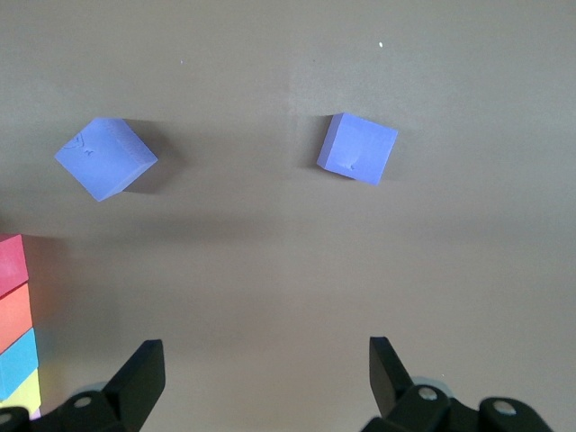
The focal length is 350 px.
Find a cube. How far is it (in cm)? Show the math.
Location: (106, 157)
Opposite edges: (78, 181), (133, 132)
Apparent span = √((133 - 78)² + (181 - 132)²) = 74 px
Actual span ≈ 7.8 cm
Distance from the camera = focal length · actual span / apparent span = 350 · 7.8 / 74 = 36.9 cm
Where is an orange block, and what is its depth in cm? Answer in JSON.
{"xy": [14, 303], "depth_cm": 41.2}
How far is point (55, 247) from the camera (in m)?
0.422
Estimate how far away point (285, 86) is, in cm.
38.9
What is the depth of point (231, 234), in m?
0.430
